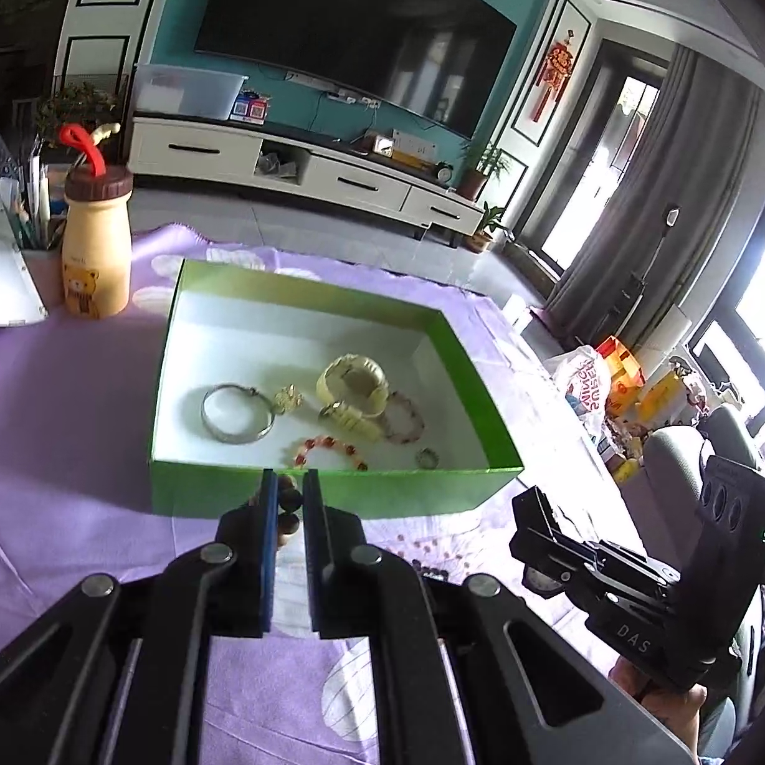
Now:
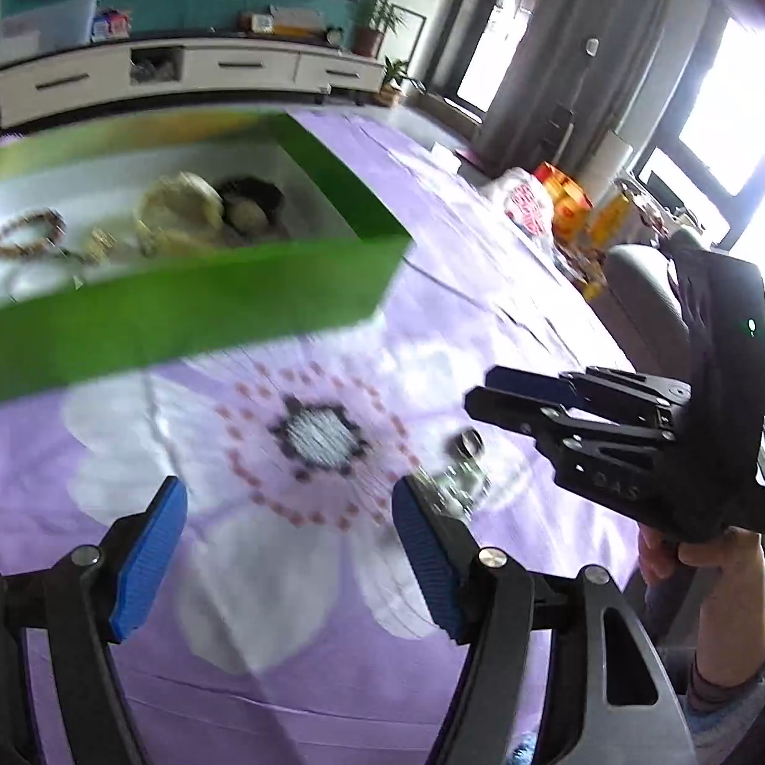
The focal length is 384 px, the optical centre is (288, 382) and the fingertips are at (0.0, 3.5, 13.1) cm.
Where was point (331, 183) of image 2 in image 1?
[472, 401]
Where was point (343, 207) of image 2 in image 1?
[479, 428]
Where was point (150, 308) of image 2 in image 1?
[341, 493]
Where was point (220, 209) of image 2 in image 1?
[386, 397]
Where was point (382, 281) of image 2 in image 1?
[494, 491]
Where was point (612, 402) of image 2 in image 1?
[622, 571]
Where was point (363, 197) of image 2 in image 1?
[497, 424]
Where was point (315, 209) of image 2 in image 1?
[448, 410]
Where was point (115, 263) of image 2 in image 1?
[297, 419]
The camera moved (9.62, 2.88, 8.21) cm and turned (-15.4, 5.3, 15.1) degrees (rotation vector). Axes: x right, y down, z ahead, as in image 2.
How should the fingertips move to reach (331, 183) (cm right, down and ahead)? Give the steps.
In image 1: (472, 401)
Lens distortion: too large to triangulate
Depth ≈ 25.4 cm
Right of the camera ≈ 3.2 cm
Down from the camera ≈ -14.7 cm
From the fingertips = (right, down, depth) - fingertips = (3.2, -14.7, 25.4) - (0.0, 3.5, 13.1) = (3.2, -18.2, 12.3) cm
Between the fingers? no
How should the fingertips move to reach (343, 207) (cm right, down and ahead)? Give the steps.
In image 1: (479, 428)
Lens distortion: too large to triangulate
Depth ≈ 25.0 cm
Right of the camera ≈ 3.9 cm
Down from the camera ≈ -12.4 cm
From the fingertips = (right, down, depth) - fingertips = (3.9, -12.4, 25.0) - (0.0, 3.5, 13.1) = (3.9, -15.9, 11.9) cm
Between the fingers? no
